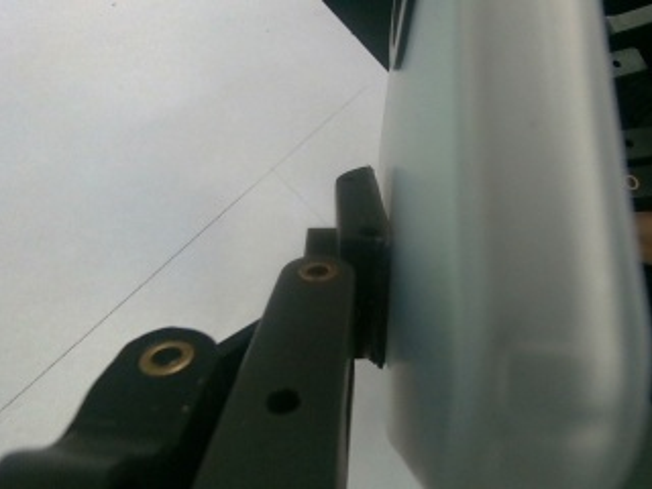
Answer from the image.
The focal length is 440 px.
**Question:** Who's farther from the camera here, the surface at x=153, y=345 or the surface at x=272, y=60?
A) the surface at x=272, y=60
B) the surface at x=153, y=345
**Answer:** A

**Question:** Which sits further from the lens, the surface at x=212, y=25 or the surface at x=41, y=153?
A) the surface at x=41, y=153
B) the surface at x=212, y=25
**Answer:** B

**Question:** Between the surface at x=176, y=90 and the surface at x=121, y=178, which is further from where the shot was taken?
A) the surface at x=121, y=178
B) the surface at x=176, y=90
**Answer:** B

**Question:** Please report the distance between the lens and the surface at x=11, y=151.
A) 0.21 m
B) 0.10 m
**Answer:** A

